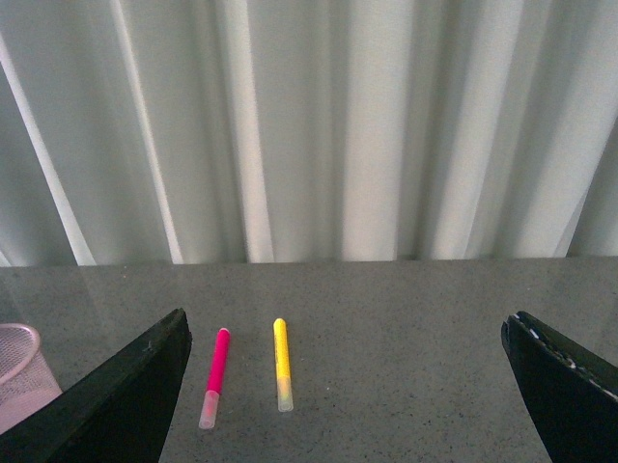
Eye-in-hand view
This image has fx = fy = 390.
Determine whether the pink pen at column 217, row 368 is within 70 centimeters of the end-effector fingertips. yes
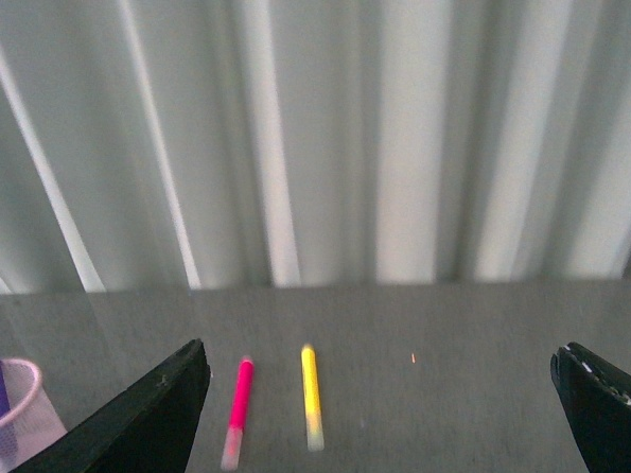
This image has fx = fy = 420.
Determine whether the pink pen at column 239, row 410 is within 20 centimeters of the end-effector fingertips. no
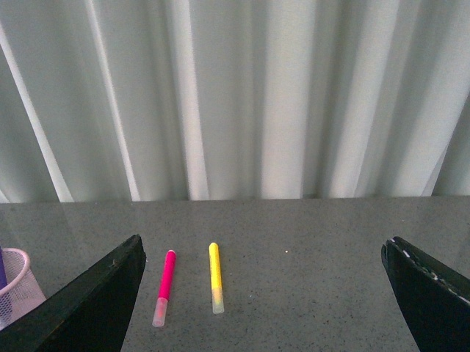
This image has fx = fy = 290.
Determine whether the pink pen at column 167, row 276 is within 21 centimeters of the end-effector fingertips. no
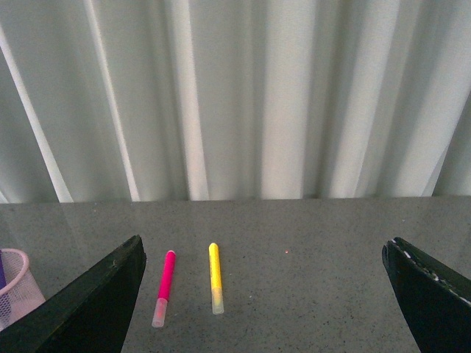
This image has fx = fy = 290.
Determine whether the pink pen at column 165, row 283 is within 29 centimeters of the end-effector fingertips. no
